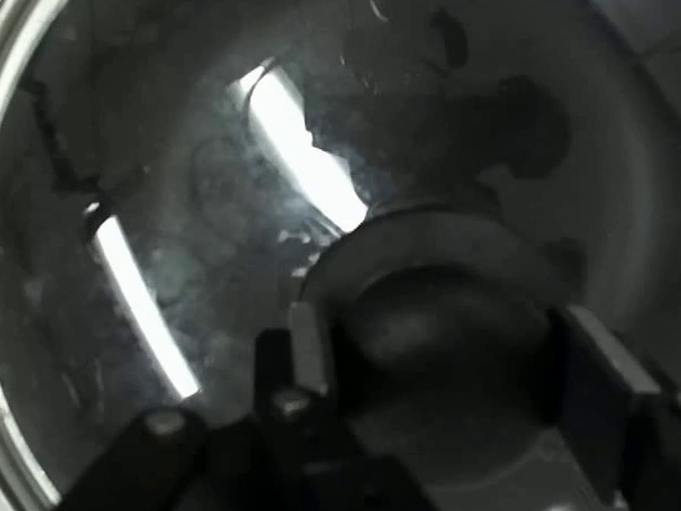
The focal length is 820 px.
<question>Given the spot at [327, 496] and the spot at [560, 96], return the one closer to the camera.</question>
<answer>The spot at [327, 496]</answer>
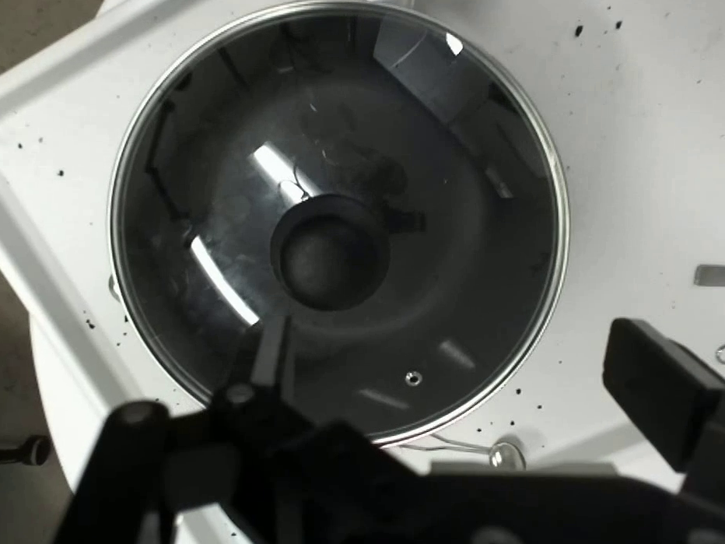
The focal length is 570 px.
<question>Given the spot at [656, 377] and the white tray seen at [67, 233], return the one closer to the camera.</question>
<answer>The spot at [656, 377]</answer>
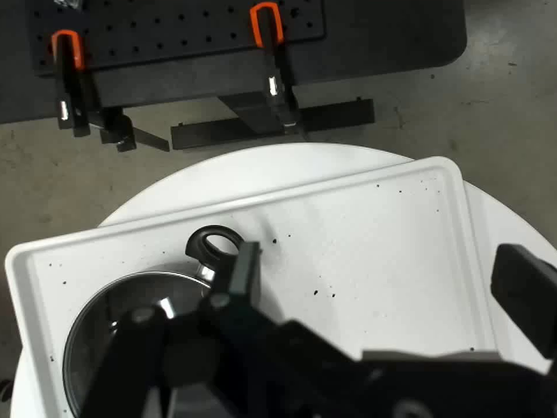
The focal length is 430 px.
<question>Given the pot handle seen at [204, 241] and the spot at [156, 141], return the one closer to the camera.</question>
<answer>The pot handle seen at [204, 241]</answer>
